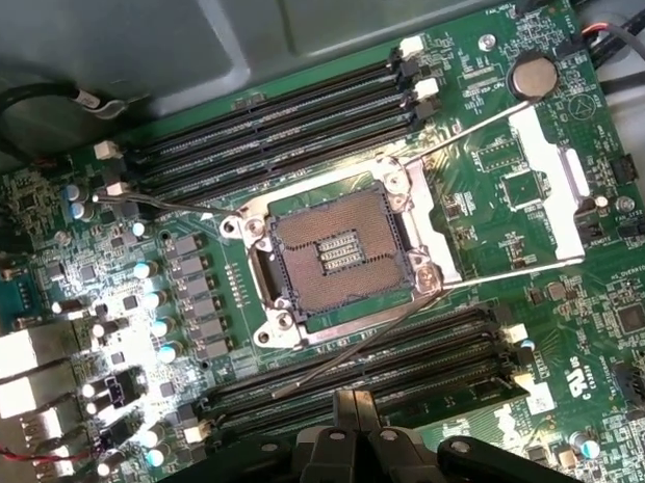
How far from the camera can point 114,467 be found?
0.632ft

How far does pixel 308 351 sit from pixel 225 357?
0.134 feet

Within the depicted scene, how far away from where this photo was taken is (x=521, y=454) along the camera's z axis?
190mm

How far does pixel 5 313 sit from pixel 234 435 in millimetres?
125

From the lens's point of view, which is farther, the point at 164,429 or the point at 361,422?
the point at 164,429

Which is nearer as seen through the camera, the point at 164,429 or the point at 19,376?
the point at 19,376

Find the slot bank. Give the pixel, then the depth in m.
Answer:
(355, 373), 0.191 m

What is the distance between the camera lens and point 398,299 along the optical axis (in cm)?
19.4

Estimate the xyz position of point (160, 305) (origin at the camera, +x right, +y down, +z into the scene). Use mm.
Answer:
(-79, 31, 198)

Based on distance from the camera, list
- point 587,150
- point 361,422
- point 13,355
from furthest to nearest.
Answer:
point 587,150, point 13,355, point 361,422

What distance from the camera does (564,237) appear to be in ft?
0.483

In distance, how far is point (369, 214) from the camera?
19.6cm

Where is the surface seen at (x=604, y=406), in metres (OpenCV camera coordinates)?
(0.133, 0.078, 0.189)

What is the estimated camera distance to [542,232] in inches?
7.62

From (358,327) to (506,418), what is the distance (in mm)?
82

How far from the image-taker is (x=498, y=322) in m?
0.175

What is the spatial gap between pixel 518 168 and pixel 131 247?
0.633 ft

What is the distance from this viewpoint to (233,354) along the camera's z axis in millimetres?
198

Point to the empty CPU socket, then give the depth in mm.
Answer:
(333, 259), 197 mm
